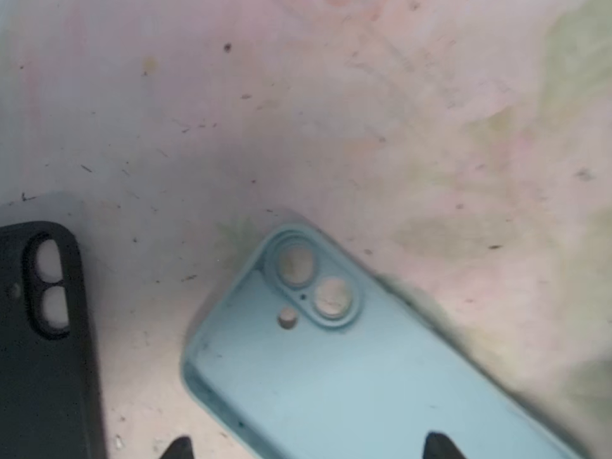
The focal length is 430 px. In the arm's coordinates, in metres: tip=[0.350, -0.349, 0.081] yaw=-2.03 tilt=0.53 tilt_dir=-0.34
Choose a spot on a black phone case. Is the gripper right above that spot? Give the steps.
Black phone case: at (12, 454)
Spot straight below the gripper: (314, 365)
Offset right in the image ≈ -0.120 m
Offset up in the image ≈ -0.033 m
Image right, in the arm's axes = (cos(yaw), sin(yaw)) = (cos(-2.03), sin(-2.03)) = (-0.443, -0.896)
Image up, in the arm's axes = (-sin(yaw), cos(yaw)) = (0.896, -0.443)
Move = offset right × image right + offset up × image up = -0.120 × (-0.443, -0.896) + (-0.033) × (0.896, -0.443) = (0.024, 0.122) m
Target = tip + move = (0.350, -0.349) + (0.024, 0.122) = (0.374, -0.227) m
Length of the move = √(0.024² + 0.122²) = 0.124 m
Lined up (within 0.02 m)? 0.124 ≥ 0.02, so no
